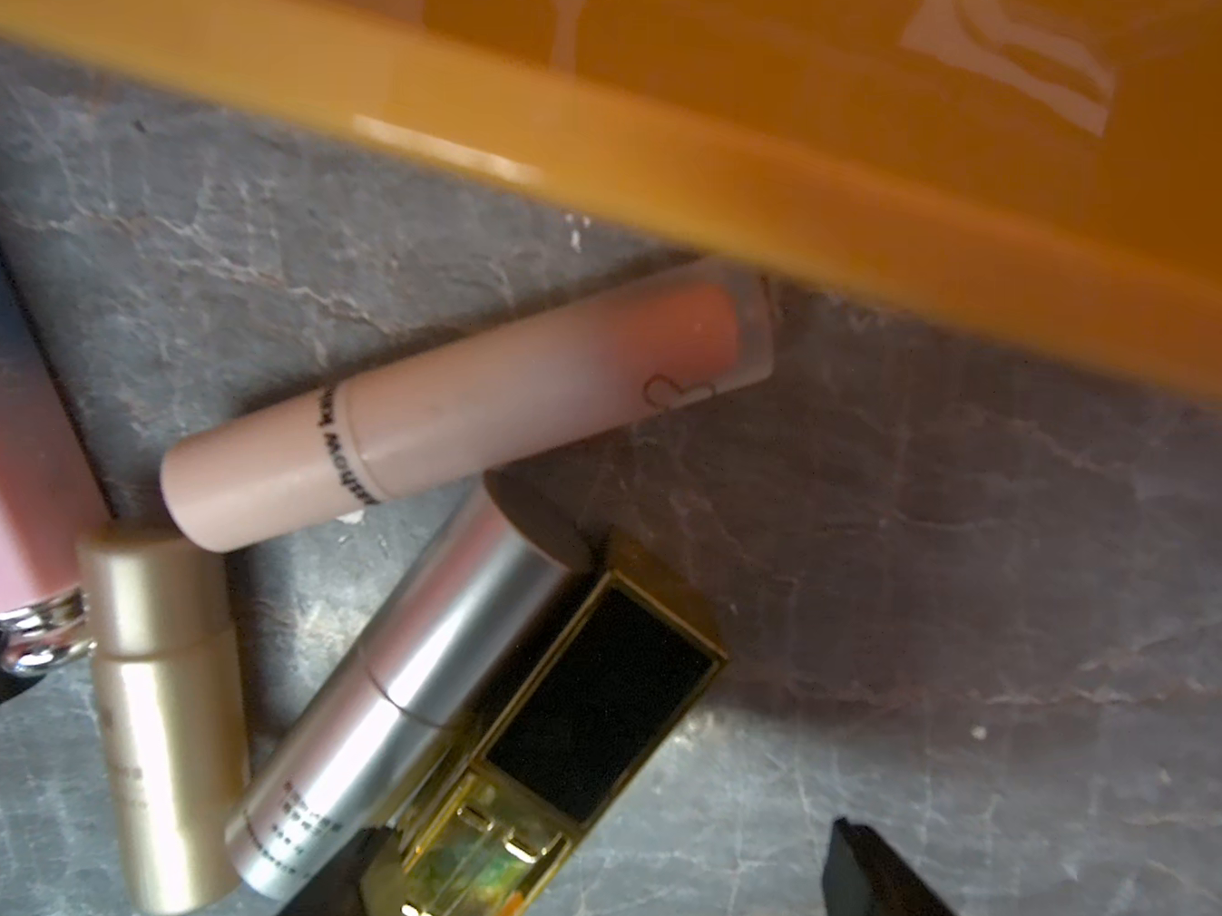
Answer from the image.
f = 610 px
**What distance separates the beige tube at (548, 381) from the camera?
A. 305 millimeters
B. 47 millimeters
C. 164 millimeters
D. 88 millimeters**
D.

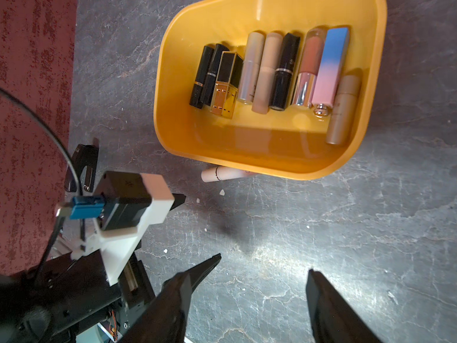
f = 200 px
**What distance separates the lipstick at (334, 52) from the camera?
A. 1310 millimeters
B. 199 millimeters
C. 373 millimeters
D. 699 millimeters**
B.

